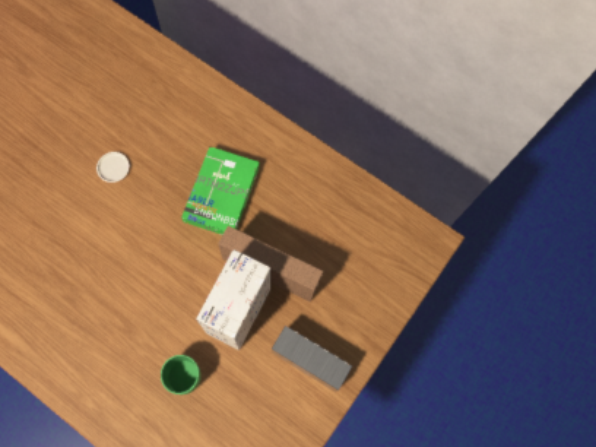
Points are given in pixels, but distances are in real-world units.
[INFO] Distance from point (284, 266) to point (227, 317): 4.8 inches
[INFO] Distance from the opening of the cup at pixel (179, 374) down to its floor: 2.2 inches
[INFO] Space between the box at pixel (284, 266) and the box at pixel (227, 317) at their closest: 0.3 inches
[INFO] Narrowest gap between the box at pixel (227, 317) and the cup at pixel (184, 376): 1.7 inches
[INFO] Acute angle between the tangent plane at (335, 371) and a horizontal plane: 0°
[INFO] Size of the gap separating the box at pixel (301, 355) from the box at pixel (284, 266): 2.2 inches
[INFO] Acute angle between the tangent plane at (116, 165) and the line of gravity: 89°
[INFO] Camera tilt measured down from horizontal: 74°
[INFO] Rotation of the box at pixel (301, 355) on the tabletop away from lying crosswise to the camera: 31°
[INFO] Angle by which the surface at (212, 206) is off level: 0°
